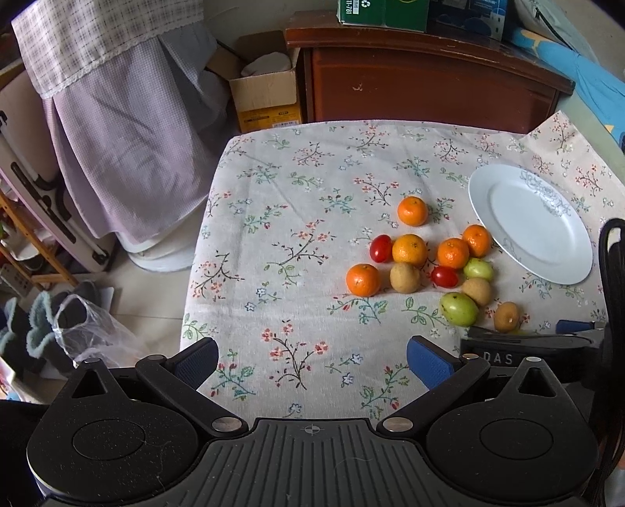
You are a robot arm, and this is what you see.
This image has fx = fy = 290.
depth from camera for point <171, 120> -> 41.5 centimeters
how much further back is the dark wooden cabinet at <422, 82> compared to the plate at <531, 222> -> 5.0 centimeters
How far away does the oranges at <409, 250> sit from the point where this was shot? -> 25.3 centimeters
depth from camera for the plastic bag at <90, 332> -> 43.2 centimeters
How far away from the viewer does the cardboard box at <266, 98> sit? -> 47.9 centimeters
How far is the floral tablecloth at <297, 218> from me, looking through this camera? -> 31.2 centimeters
is the camera less than 60 centimeters away from point <101, 100>
Yes or no? -> Yes
Quick one: depth of point <238, 284>? -> 26.6 centimeters
